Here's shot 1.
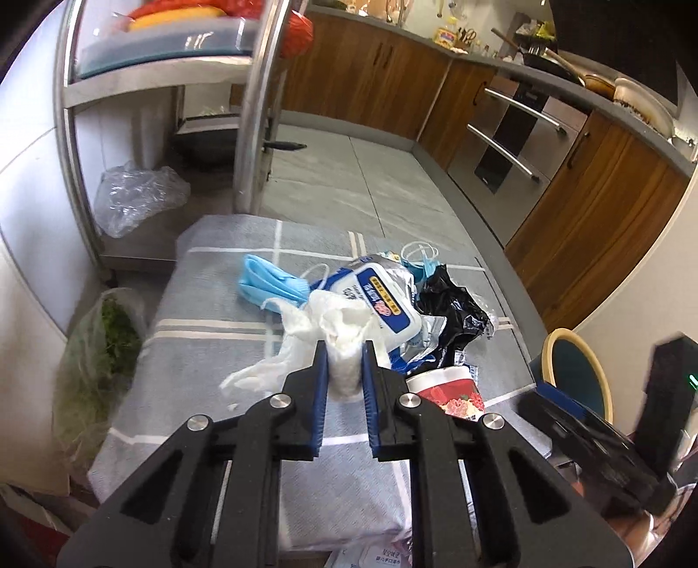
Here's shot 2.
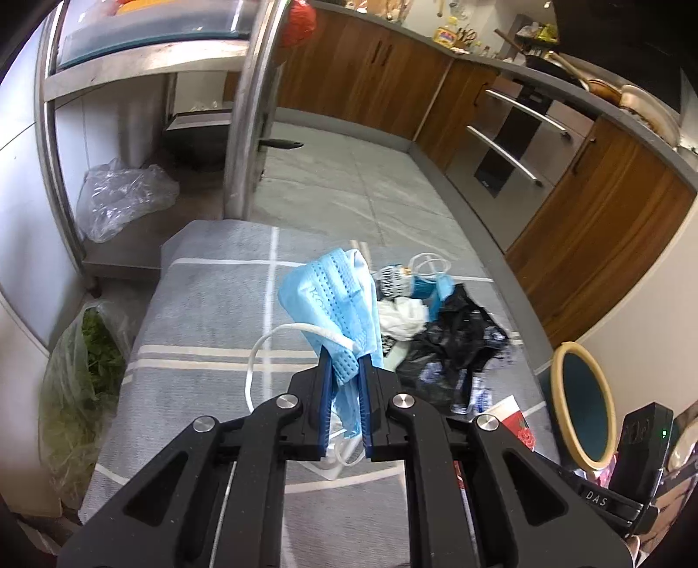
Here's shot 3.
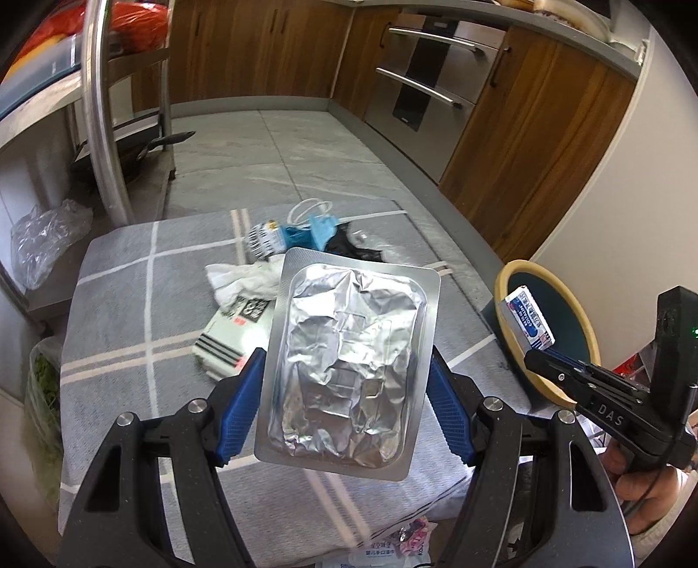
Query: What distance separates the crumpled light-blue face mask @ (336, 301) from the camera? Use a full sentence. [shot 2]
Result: Seen from the camera, the crumpled light-blue face mask @ (336, 301) lies at a depth of 11.7 cm.
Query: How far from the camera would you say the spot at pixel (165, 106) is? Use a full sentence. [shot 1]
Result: Judging by eye, the spot at pixel (165, 106) is 55.8 cm from the camera.
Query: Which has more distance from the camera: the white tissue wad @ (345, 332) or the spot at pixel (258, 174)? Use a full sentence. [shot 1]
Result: Of the two, the spot at pixel (258, 174) and the white tissue wad @ (345, 332), the farther is the spot at pixel (258, 174).
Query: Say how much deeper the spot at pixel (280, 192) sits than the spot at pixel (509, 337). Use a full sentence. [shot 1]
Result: Measured from the camera, the spot at pixel (280, 192) sits behind the spot at pixel (509, 337) by 50.2 cm.
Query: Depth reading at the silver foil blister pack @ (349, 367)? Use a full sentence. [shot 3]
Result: Along the camera's viewing axis, the silver foil blister pack @ (349, 367) is 9.7 cm out.
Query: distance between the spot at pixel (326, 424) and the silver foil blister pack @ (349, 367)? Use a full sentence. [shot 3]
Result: The segment joining the spot at pixel (326, 424) and the silver foil blister pack @ (349, 367) has a length of 2.8 cm.
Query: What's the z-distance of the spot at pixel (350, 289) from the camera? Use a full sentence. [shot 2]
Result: The camera is separated from the spot at pixel (350, 289) by 12.1 cm.
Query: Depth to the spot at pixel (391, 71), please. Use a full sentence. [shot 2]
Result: Along the camera's viewing axis, the spot at pixel (391, 71) is 115.9 cm out.
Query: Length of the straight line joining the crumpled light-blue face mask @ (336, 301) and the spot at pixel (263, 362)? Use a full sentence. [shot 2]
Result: Taking depth into account, the crumpled light-blue face mask @ (336, 301) and the spot at pixel (263, 362) are 15.2 cm apart.
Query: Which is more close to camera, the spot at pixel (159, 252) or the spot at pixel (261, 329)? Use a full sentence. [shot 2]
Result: When the spot at pixel (159, 252) and the spot at pixel (261, 329) are compared by distance to the camera, the closer is the spot at pixel (261, 329).
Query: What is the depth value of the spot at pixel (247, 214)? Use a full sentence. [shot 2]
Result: The z-distance from the camera to the spot at pixel (247, 214) is 35.5 cm.
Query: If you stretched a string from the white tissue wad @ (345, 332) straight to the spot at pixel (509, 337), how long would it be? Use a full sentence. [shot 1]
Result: Taking depth into account, the white tissue wad @ (345, 332) and the spot at pixel (509, 337) are 37.4 cm apart.
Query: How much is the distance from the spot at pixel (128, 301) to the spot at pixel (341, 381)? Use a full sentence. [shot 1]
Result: The actual distance between the spot at pixel (128, 301) and the spot at pixel (341, 381) is close to 37.6 cm.
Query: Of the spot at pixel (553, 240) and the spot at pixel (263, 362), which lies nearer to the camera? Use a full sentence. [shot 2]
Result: Between the spot at pixel (553, 240) and the spot at pixel (263, 362), the one that comes first in depth is the spot at pixel (263, 362).
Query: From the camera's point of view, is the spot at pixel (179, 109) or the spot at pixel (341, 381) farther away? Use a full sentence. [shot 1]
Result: Of the spot at pixel (341, 381) and the spot at pixel (179, 109), the one sitting further away is the spot at pixel (179, 109).
